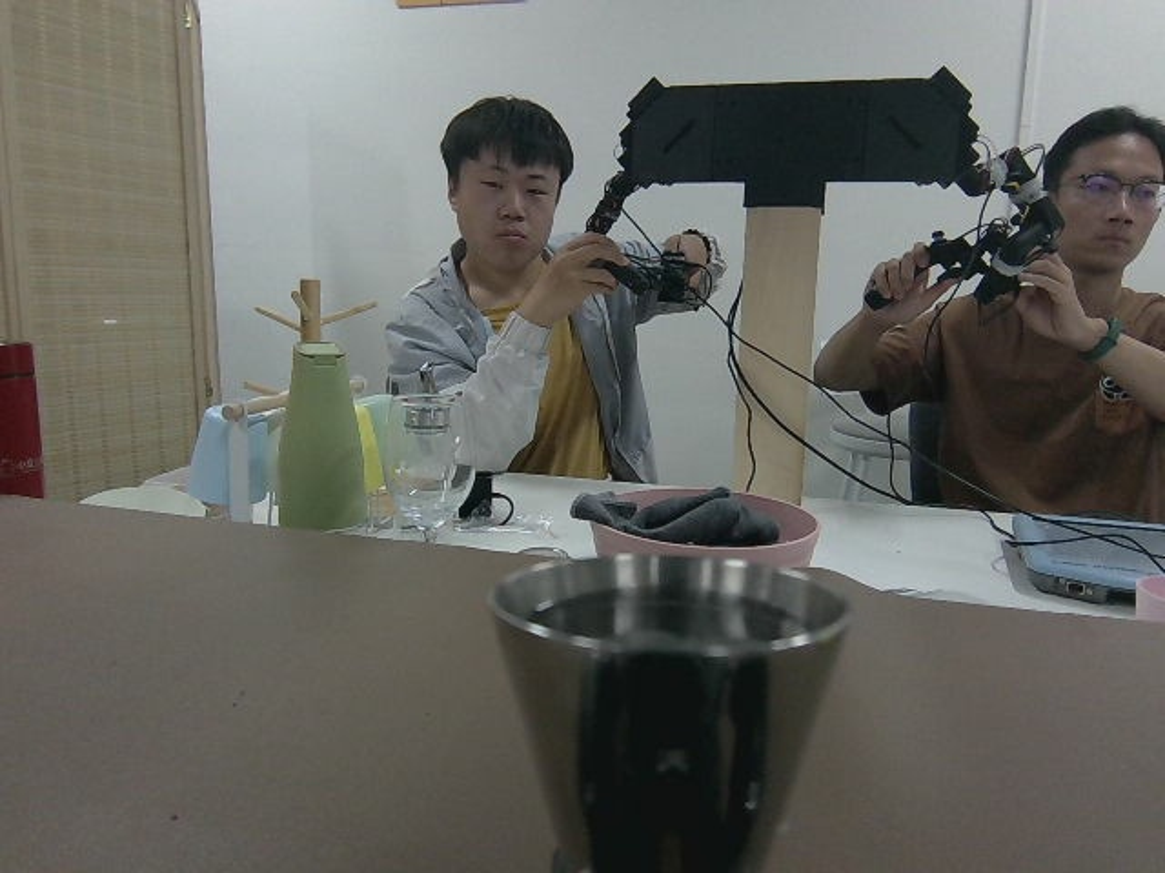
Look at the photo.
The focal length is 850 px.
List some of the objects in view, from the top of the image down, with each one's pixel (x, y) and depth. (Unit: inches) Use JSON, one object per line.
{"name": "red bottle", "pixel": [20, 444], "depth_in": 30.1}
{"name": "green bottle", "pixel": [321, 461], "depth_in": 26.7}
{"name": "light blue cup", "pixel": [210, 470], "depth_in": 31.2}
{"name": "clear glass mug", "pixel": [426, 479], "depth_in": 28.2}
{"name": "dark gray cloth", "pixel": [716, 517], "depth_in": 27.7}
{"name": "pink bowl", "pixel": [800, 528], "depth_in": 28.9}
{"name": "blue laptop", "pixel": [1089, 559], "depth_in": 33.7}

